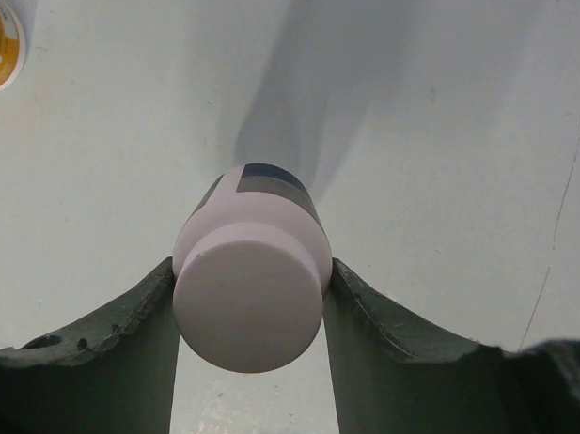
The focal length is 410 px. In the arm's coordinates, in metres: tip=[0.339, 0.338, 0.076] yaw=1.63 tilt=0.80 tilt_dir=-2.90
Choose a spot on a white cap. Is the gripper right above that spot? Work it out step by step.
White cap: at (248, 286)
Spot straight below the gripper: (254, 267)
Error right in the picture ≈ 0.006 m
Error up in the picture ≈ 0.005 m, after correcting for the viewing angle (in raw pixels, the point is below the landing spot)
Picture right, in the arm's axes = (cos(yaw), sin(yaw)) = (cos(1.63), sin(1.63)) = (-0.059, 0.998)
Picture up, in the arm's axes = (-sin(yaw), cos(yaw)) = (-0.998, -0.059)
Move = error right × picture right + error up × picture up = 0.006 × (-0.059, 0.998) + 0.005 × (-0.998, -0.059) = (-0.005, 0.006) m
Goal = tip + move = (0.339, 0.338) + (-0.005, 0.006) = (0.334, 0.344) m
Length of the move = √((-0.005)² + 0.006²) = 0.008 m
Lined up (within 0.02 m)? 0.008 < 0.02, so yes
